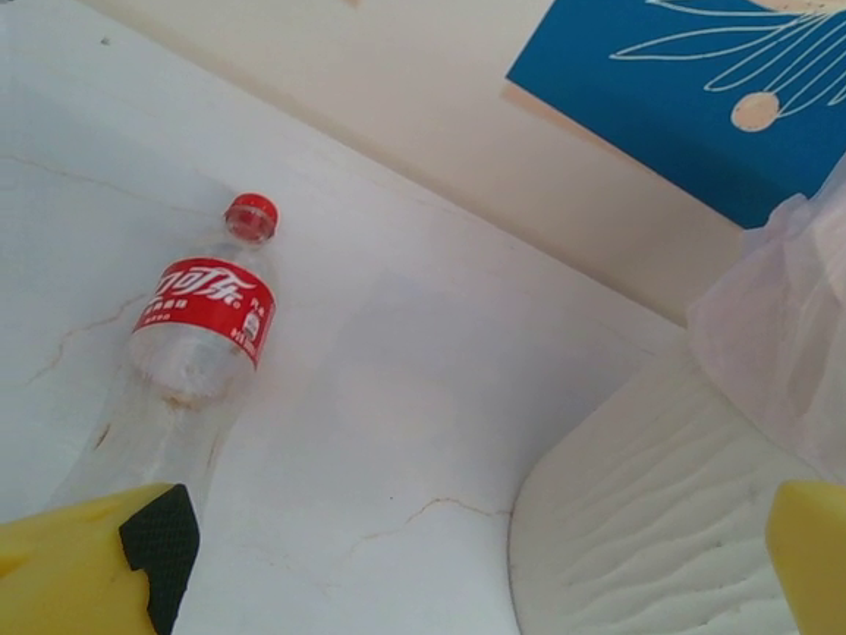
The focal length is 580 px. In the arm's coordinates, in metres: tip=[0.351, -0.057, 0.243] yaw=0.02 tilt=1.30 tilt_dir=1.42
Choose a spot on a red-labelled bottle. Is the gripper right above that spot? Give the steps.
Red-labelled bottle: at (206, 321)
Going straight down, the gripper lands: below the image
Error right in the image ≈ -0.055 m
Error up in the image ≈ 0.147 m
Image right, in the arm's axes = (cos(yaw), sin(yaw)) = (cos(0.02), sin(0.02)) = (1.000, 0.020)
Image up, in the arm's axes = (-sin(yaw), cos(yaw)) = (-0.020, 1.000)
Move = error right * image right + error up * image up = -0.055 * (1.000, 0.020) + 0.147 * (-0.020, 1.000) = (-0.058, 0.146) m
Target = tip + move = (0.351, -0.057) + (-0.058, 0.146) = (0.293, 0.089) m
Length of the move = sqrt((-0.058)^2 + 0.146^2) = 0.157 m
Lined up (within 0.02 m)? 0.157 >= 0.02, so no
